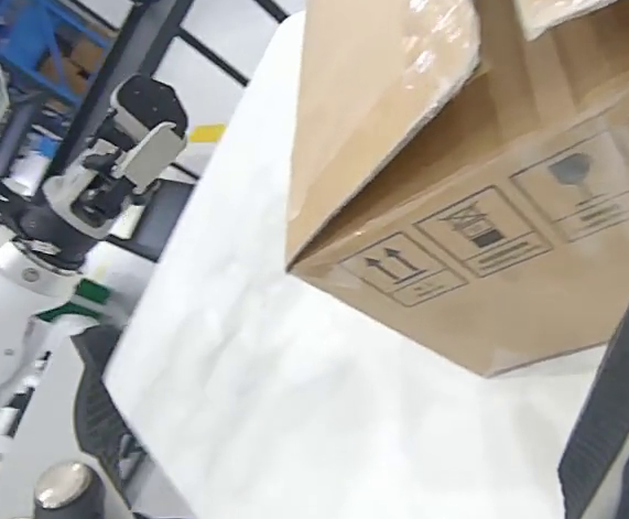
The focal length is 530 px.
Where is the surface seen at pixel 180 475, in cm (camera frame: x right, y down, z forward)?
(-13.0, 21.0, 50.7)

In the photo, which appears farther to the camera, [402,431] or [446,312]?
[402,431]

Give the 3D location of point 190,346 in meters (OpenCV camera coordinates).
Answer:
(-0.141, 0.105, 0.600)

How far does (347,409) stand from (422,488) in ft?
0.293

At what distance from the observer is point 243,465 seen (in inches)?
17.42

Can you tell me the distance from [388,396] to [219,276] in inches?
12.35

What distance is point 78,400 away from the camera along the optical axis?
0.099 m

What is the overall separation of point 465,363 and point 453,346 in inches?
0.91

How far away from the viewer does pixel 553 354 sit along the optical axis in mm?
276

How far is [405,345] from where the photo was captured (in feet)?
1.201

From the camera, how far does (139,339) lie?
0.705 meters

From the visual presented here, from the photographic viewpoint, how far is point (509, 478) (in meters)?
0.270

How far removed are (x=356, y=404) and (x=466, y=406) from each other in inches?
3.66

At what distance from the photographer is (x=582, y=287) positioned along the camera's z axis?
0.731 ft

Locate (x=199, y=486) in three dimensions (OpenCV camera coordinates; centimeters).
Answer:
(-10.5, 20.8, 47.8)

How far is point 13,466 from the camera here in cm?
9.2

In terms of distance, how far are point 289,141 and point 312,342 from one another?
277 millimetres

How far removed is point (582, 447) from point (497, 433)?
21.6cm

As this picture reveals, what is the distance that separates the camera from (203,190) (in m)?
0.756
